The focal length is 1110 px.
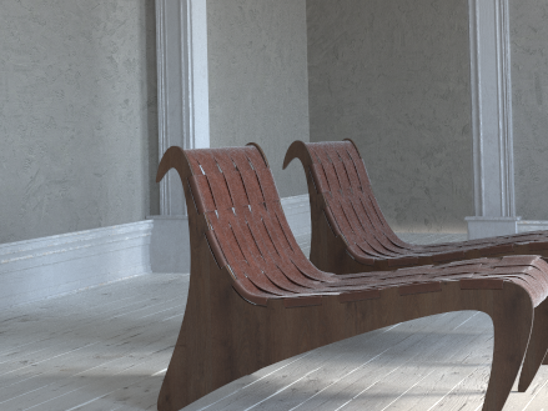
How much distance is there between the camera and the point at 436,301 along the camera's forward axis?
2.70 meters

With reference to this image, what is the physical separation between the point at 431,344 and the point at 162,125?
2645 millimetres

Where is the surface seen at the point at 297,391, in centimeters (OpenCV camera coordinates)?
(7, 53, 324)

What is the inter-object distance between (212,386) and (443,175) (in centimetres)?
515

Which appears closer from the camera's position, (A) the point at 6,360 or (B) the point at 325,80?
(A) the point at 6,360

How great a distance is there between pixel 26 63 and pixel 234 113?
7.16 feet

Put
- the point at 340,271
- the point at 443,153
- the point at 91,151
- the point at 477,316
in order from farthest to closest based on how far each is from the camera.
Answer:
the point at 443,153 → the point at 91,151 → the point at 477,316 → the point at 340,271

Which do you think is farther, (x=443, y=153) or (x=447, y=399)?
(x=443, y=153)

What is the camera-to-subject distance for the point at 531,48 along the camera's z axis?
5.25 metres

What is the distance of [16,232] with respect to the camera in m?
5.08

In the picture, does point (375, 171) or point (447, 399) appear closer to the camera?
point (447, 399)

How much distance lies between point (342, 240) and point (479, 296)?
1086 millimetres

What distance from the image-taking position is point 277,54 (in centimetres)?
775

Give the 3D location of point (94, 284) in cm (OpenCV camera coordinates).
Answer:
(-90, 39, 561)

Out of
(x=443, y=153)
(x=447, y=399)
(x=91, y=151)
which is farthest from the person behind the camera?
(x=443, y=153)

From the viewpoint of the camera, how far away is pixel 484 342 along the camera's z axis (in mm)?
3845

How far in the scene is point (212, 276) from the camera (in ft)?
9.67

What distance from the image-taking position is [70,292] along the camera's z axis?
5.41 meters

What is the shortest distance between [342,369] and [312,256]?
1.41ft

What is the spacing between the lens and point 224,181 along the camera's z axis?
310 cm

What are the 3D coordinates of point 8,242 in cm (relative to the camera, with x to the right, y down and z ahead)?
(-117, 16, 495)

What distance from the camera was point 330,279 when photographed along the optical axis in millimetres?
3253

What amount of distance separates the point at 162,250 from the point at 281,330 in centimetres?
327
